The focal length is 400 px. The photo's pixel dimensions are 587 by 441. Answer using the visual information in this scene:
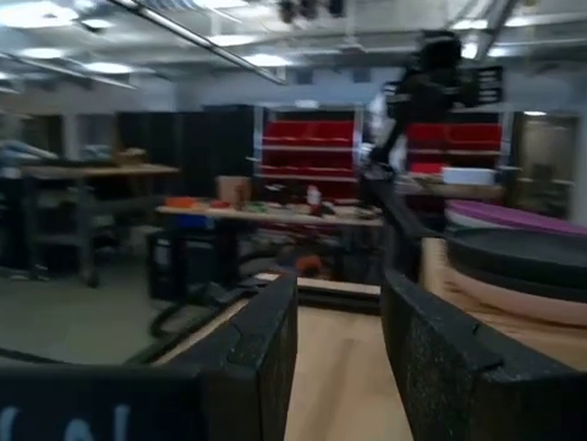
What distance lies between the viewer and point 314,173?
3.839 metres

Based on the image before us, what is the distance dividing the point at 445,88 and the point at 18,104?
599.9cm

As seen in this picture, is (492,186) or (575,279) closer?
(575,279)

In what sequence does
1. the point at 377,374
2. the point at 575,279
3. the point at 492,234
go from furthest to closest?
the point at 377,374, the point at 492,234, the point at 575,279

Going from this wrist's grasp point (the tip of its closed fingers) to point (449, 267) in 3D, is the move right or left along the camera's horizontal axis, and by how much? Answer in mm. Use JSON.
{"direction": "right", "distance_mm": 138}

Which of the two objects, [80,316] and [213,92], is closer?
[80,316]

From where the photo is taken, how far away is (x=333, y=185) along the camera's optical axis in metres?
3.653

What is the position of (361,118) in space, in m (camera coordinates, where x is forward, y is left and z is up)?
(3.721, -0.642, 0.962)

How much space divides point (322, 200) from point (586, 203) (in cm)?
298.7

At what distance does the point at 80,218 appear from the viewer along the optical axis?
345.1 centimetres

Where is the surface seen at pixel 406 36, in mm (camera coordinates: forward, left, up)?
(4525, -1308, 2126)

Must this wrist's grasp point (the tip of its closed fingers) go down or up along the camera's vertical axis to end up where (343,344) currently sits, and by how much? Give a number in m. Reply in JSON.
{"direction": "down", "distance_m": 0.185}

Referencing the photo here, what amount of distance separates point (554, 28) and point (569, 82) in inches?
22.73

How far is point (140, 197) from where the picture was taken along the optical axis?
3816mm

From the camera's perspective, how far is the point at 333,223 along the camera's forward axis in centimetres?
293.1

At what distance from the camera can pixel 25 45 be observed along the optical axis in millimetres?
4931

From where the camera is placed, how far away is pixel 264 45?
16.092 feet

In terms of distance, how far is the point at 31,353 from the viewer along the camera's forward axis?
2345 mm

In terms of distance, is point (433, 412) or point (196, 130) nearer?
point (433, 412)

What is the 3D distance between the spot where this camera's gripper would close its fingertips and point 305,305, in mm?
736

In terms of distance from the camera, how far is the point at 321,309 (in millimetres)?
807

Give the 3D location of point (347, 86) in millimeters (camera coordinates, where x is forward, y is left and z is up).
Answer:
(5039, -697, 1707)

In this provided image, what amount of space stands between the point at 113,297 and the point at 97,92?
3.192 m

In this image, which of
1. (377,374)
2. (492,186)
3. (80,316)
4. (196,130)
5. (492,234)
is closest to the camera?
(492,234)

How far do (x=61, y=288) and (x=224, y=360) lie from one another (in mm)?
3963

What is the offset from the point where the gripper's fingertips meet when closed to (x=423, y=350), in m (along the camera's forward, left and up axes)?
(-0.032, -0.011, -0.006)

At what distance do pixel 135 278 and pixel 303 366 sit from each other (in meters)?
3.517
